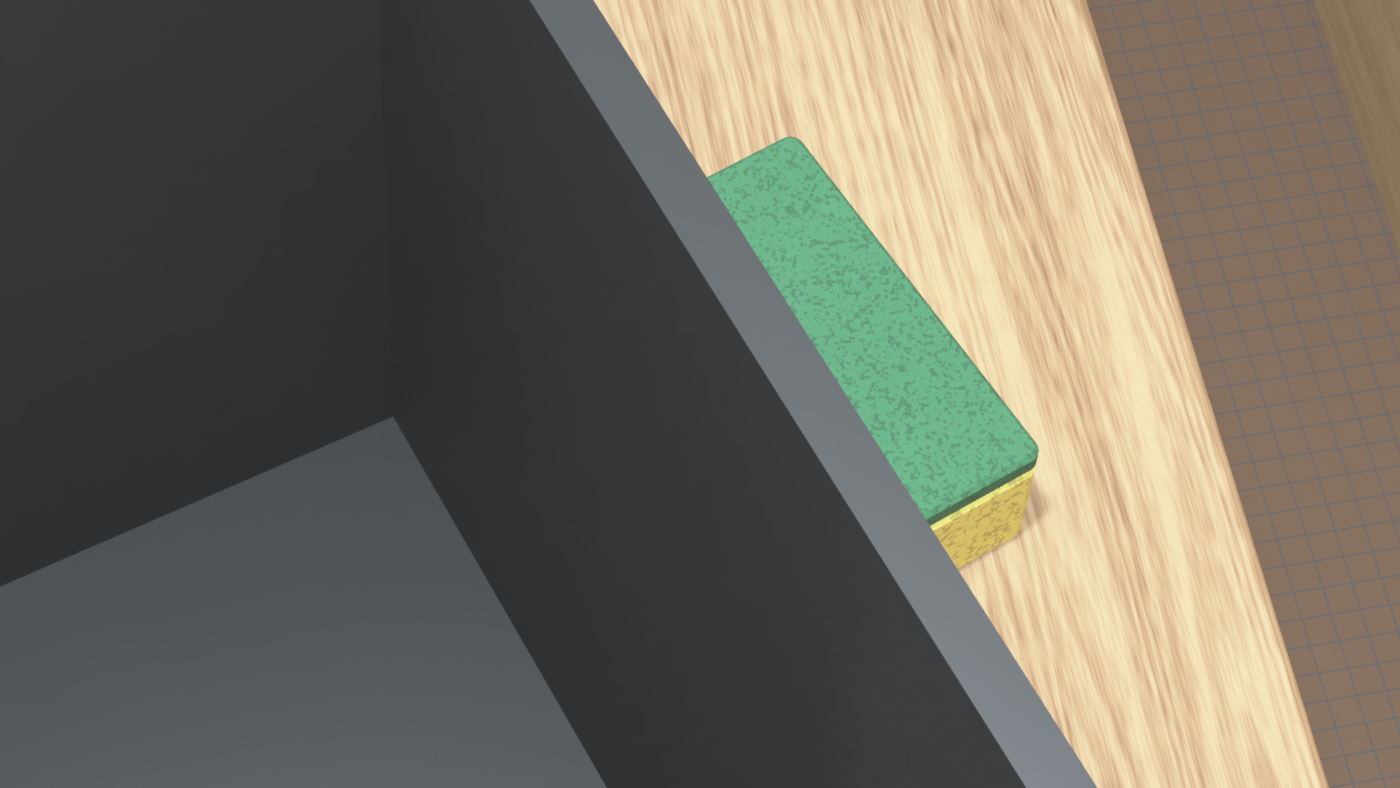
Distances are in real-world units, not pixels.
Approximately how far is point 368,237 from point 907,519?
0.220m

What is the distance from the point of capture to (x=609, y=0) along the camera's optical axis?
916mm

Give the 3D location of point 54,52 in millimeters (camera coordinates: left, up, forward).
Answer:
(110, 58, 692)

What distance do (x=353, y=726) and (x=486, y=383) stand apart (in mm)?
89

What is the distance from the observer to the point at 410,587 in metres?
0.834

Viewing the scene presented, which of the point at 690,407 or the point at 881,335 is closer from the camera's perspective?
the point at 690,407

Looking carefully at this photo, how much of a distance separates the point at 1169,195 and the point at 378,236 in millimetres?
1009

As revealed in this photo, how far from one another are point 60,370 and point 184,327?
2.6 centimetres

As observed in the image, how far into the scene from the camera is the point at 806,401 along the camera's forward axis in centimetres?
60.8

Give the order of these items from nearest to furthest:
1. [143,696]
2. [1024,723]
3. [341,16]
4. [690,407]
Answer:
1. [1024,723]
2. [690,407]
3. [341,16]
4. [143,696]

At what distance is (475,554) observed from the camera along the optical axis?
83.6cm

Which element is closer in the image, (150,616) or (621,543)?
(621,543)

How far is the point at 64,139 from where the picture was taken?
0.714 m

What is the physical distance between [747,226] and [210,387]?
11.8 centimetres

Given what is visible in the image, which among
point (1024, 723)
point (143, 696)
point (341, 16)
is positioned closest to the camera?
point (1024, 723)

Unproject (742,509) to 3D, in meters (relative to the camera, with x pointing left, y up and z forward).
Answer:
(-0.007, -0.018, 0.650)

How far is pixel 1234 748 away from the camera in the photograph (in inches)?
32.58

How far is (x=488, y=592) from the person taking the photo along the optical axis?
834mm

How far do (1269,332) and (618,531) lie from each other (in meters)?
1.040

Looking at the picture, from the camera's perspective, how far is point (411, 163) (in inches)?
29.69

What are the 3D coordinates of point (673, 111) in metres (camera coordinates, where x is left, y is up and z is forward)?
(0.006, 0.063, 0.901)

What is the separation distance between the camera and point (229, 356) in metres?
0.802

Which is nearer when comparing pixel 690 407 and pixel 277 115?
pixel 690 407
